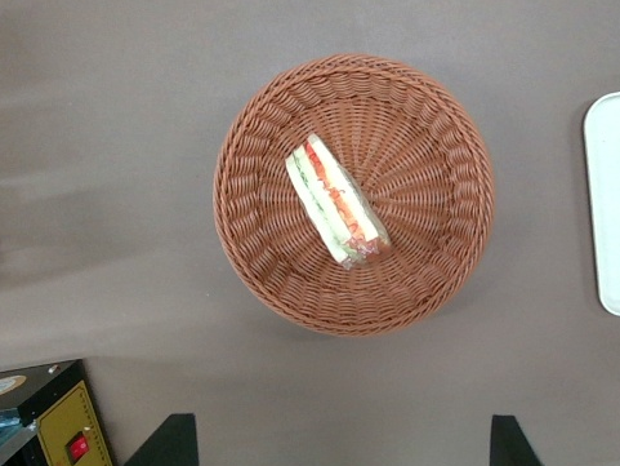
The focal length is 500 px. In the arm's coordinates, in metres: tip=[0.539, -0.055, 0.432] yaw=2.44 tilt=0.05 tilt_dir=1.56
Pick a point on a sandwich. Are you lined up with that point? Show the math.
Sandwich: pixel (351, 230)
Spot straight below the gripper: (359, 252)
Offset right in the image ≈ -0.008 m
Offset up in the image ≈ 0.020 m
Image right, in the arm's axes = (cos(yaw), sin(yaw)) = (cos(2.44), sin(2.44)) = (-0.764, 0.645)
Image up, in the arm's axes = (-sin(yaw), cos(yaw)) = (-0.645, -0.764)
Move = offset right * image right + offset up * image up = -0.008 * (-0.764, 0.645) + 0.020 * (-0.645, -0.764) = (-0.007, -0.020) m
Target = tip + move = (0.539, -0.055) + (-0.007, -0.020) = (0.532, -0.075) m
Length of the move = sqrt((-0.007)^2 + (-0.020)^2) = 0.021 m
Lined up (within 0.02 m)? 0.021 >= 0.02, so no
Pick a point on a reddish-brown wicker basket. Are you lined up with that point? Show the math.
Reddish-brown wicker basket: pixel (391, 125)
Spot straight below the gripper: (359, 252)
Offset right in the image ≈ 0.036 m
Offset up in the image ≈ 0.119 m
Image right, in the arm's axes = (cos(yaw), sin(yaw)) = (cos(2.44), sin(2.44)) = (-0.764, 0.645)
Image up, in the arm's axes = (-sin(yaw), cos(yaw)) = (-0.645, -0.764)
Move = offset right * image right + offset up * image up = 0.036 * (-0.764, 0.645) + 0.119 * (-0.645, -0.764) = (-0.104, -0.068) m
Target = tip + move = (0.539, -0.055) + (-0.104, -0.068) = (0.435, -0.123) m
Length of the move = sqrt((-0.104)^2 + (-0.068)^2) = 0.124 m
Lined up (within 0.02 m)? 0.124 >= 0.02, so no
